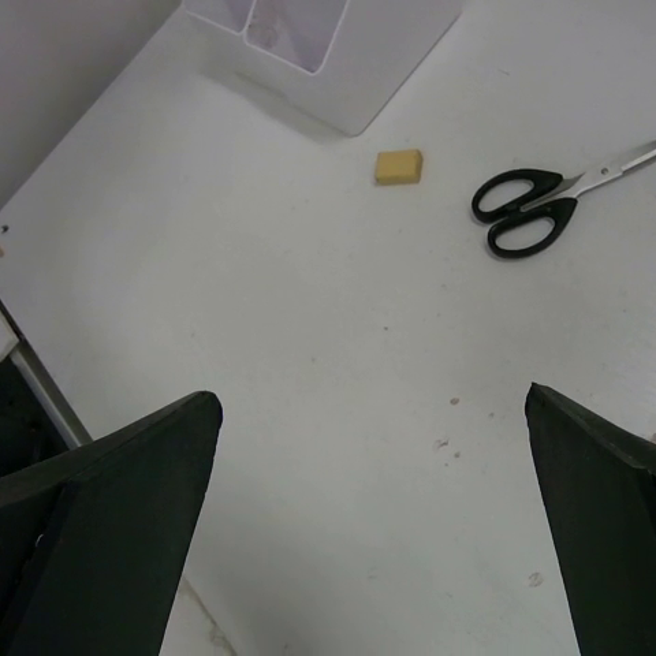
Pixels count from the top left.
(1) To get my fingers lined up with the small tan eraser block @ 398,167, which way and how far do I move sideways?
Solution: 1.2 cm right
(2) How far left or right of the fingertips is the scissors @ 550,201?
Solution: 11.0 cm right
(3) How far away along the pointing direction is the scissors @ 550,201 from the gripper fingertips?
Solution: 21.0 cm
(4) Say the depth of the small tan eraser block @ 398,167.
Solution: 39.6 cm
